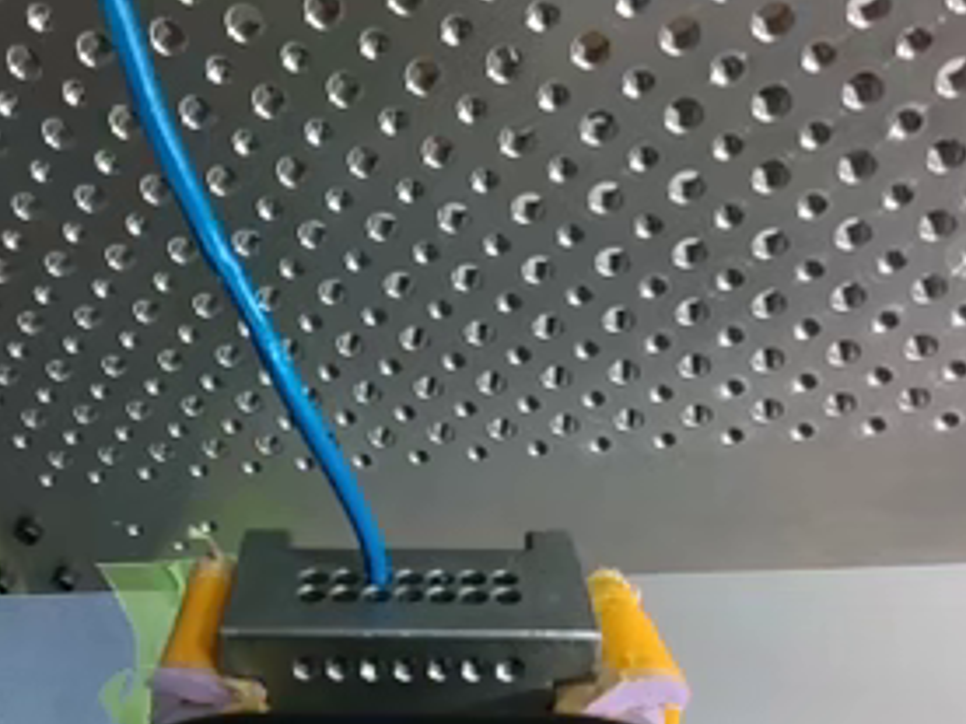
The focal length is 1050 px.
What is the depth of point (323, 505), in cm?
37.8
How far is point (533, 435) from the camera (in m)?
0.339
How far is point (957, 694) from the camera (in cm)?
63.9
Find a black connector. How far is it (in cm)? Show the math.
Position in the image: (404, 610)
Endpoints: (222, 619), (596, 623)
Span in pixels = √((596 − 222)² + (623 − 619)²) = 374 px
Real span ≈ 4.1 cm
Distance from the camera = focal length × real span ÷ span in pixels = 1050 × 4.1 ÷ 374 = 11.5 cm
